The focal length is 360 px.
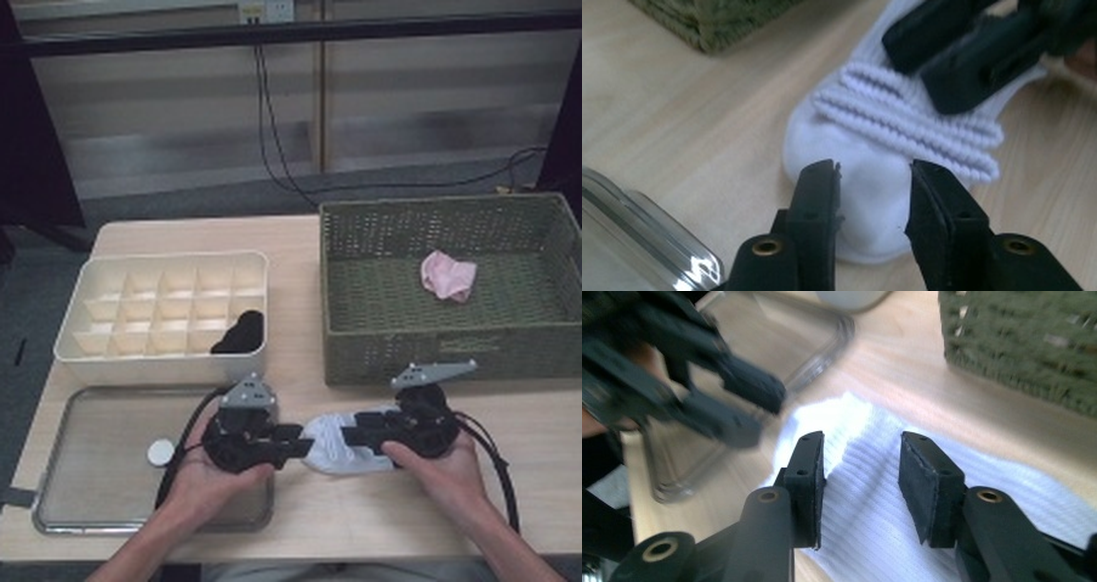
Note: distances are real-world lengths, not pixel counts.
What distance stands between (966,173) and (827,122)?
0.193 feet

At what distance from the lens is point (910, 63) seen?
158 mm

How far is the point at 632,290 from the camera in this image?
10.6 cm

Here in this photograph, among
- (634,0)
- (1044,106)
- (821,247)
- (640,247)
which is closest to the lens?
(821,247)

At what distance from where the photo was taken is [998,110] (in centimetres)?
16.0

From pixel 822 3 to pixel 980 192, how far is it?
137 mm

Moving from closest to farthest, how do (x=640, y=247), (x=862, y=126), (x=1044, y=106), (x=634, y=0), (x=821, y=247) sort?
(x=821, y=247)
(x=640, y=247)
(x=862, y=126)
(x=634, y=0)
(x=1044, y=106)

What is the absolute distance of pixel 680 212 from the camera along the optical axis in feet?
0.411

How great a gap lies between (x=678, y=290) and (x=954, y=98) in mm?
112

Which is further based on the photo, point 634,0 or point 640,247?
point 634,0

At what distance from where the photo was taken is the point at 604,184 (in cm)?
12.0

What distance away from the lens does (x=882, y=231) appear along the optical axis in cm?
12.8

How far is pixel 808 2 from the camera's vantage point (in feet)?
0.690

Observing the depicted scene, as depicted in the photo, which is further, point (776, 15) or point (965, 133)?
point (776, 15)

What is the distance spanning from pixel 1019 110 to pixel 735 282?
193mm

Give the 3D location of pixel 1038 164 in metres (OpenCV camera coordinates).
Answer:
(0.103, 0.010, 0.185)

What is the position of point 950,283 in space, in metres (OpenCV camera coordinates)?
(0.023, 0.029, 0.074)

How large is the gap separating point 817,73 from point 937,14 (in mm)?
62

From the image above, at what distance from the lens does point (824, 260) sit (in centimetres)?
7.1

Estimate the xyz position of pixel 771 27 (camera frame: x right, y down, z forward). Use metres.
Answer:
(-0.035, -0.061, 0.191)

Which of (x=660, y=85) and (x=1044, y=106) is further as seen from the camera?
(x=1044, y=106)

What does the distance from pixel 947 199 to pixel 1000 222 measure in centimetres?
9.3

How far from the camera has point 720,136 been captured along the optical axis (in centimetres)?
14.7
